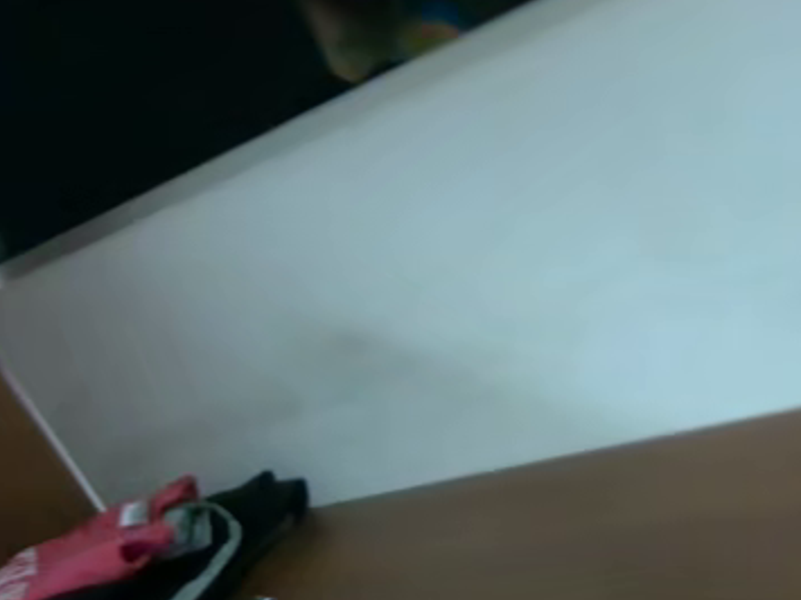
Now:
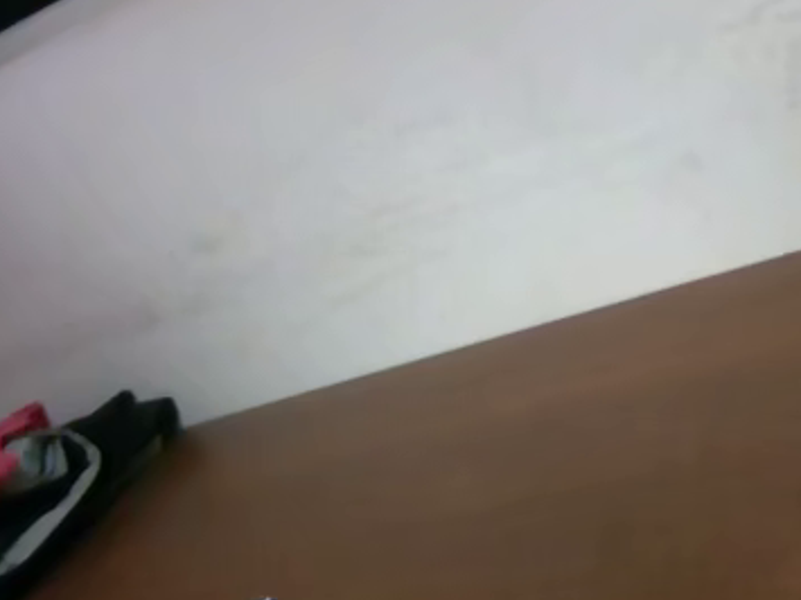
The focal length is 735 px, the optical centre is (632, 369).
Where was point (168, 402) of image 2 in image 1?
[301, 483]
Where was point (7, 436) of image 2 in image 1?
[165, 506]
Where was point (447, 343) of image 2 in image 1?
[561, 449]
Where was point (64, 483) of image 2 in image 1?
[207, 553]
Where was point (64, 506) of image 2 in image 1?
[207, 575]
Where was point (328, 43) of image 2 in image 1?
[483, 176]
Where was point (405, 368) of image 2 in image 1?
[519, 470]
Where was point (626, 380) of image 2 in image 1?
[738, 504]
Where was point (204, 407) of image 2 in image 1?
[330, 490]
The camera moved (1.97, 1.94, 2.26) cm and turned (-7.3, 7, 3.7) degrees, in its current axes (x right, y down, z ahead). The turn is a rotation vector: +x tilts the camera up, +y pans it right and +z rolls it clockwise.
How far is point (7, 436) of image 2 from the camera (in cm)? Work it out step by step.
Same point in image 1: (165, 506)
Lens distortion: too large to triangulate
Depth ≈ 67.2 cm
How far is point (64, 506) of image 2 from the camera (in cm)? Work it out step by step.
Same point in image 1: (207, 575)
Lens distortion: small
Without the rotation = (207, 575) rotated by (7.3, -7, -3.7) degrees = (106, 520)
Disparity in x = 106 − 64 = 42 px
Pixels from centre = 106 − 632 = -526 px
Depth = (focal length × move right − pixels from centre × move ahead) / disparity = (735 × 1.97 − (-526) × 2.26) / 42 = (1447.95 − (-1188.76)) / 42 = 2636.71 / 42 = 62.8 cm
